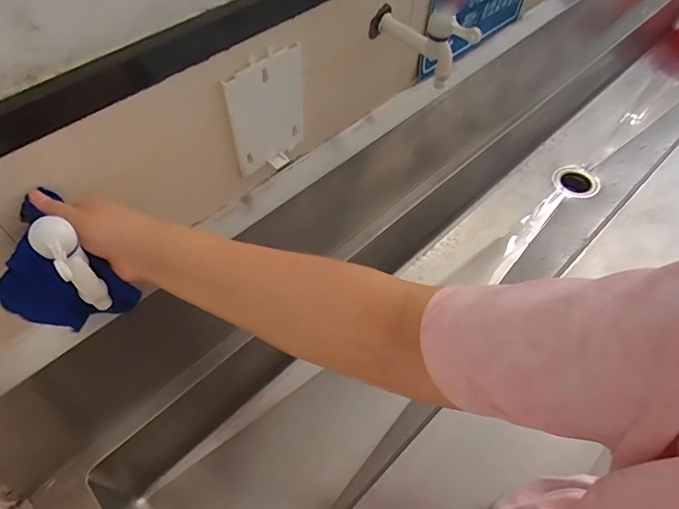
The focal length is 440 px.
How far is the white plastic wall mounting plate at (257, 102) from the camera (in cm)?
57.2
